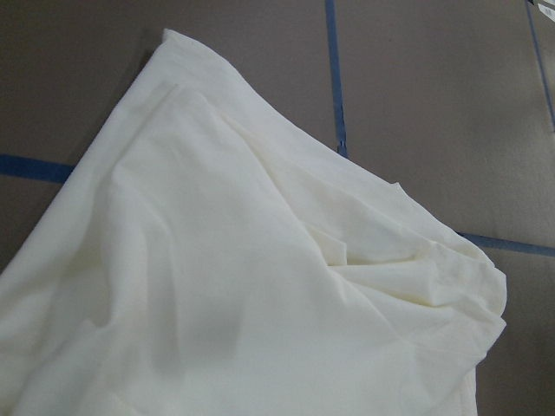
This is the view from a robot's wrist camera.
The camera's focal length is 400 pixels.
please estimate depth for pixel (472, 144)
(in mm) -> The distance between the lens and pixel (472, 144) is 403mm.
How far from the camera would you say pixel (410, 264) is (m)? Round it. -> Pixel (410, 264) is at a depth of 0.29m.
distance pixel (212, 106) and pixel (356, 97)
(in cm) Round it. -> The distance separating pixel (212, 106) and pixel (356, 97) is roughly 14cm.
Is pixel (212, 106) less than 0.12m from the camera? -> no
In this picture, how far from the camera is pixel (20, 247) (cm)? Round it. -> The camera sees pixel (20, 247) at a depth of 17cm.
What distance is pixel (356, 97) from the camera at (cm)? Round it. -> Pixel (356, 97) has a depth from the camera of 32cm.
